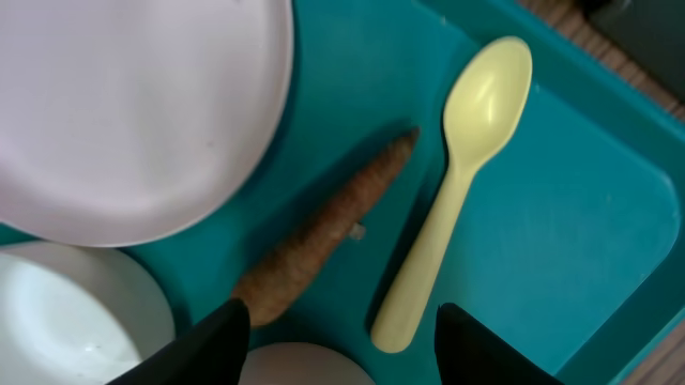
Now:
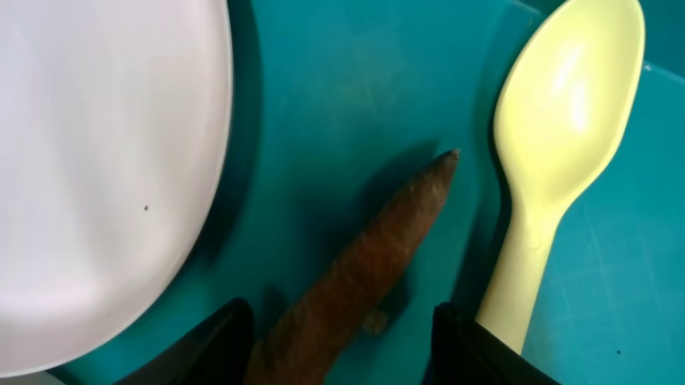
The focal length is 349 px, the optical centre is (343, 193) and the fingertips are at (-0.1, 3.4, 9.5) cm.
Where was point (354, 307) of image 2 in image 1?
[349, 216]
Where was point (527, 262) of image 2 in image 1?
[452, 199]
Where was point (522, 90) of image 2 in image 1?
[461, 95]
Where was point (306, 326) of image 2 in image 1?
[318, 225]
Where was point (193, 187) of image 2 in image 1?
[249, 134]
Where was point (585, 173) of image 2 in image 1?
[491, 148]
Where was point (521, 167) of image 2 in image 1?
[456, 140]
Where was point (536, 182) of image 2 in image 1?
[463, 150]
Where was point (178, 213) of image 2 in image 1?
[235, 151]
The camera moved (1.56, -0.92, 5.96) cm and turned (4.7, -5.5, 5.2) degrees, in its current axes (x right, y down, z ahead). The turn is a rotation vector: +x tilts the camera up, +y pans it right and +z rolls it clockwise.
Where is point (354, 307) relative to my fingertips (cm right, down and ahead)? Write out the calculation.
Match in image 1: (349, 216)
Lens distortion: small
Without the rotation = (349, 216) rotated by (-4.7, 5.5, -5.2) degrees = (386, 243)
Parallax in y = 243 − 307 = -64 px
Pixels from centre = 243 − 193 = 50 px
Depth = (focal length × move down − pixels from centre × move ahead) / parallax = (349 × (-0.92) − 50 × 5.96) / (-64) = (-321.08 − 298) / (-64) = -619.08 / (-64) = 9.7 cm
Right of the camera = (x − centre x) × depth / focal length = (354 − 343) × 9.7 / 349 = 0.3 cm
Down from the camera = (y − centre y) × depth / focal length = (307 − 193) × 9.7 / 349 = 3.2 cm
From the fingertips = (right, down, depth) − fingertips = (0.3, 3.2, 9.7) − (-0.1, 3.4, 9.5) = (0.4, -0.2, 0.2) cm
If I closed now, would that point be between the fingertips? yes
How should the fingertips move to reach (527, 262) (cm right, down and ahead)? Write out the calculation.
Match in image 1: (452, 199)
Lens distortion: small
Without the rotation = (452, 199) rotated by (-4.7, 5.5, -5.2) degrees = (492, 217)
Parallax in y = 217 − 262 = -45 px
Pixels from centre = 217 − 193 = 24 px
Depth = (focal length × move down − pixels from centre × move ahead) / parallax = (349 × (-0.92) − 24 × 5.96) / (-45) = (-321.08 − 143.04) / (-45) = -464.12 / (-45) = 10.3 cm
Right of the camera = (x − centre x) × depth / focal length = (527 − 343) × 10.3 / 349 = 5.4 cm
Down from the camera = (y − centre y) × depth / focal length = (262 − 193) × 10.3 / 349 = 2.0 cm
From the fingertips = (right, down, depth) − fingertips = (5.4, 2.0, 10.3) − (-0.1, 3.4, 9.5) = (5.5, -1.4, 0.8) cm
If I closed now, would that point be between the fingertips? no
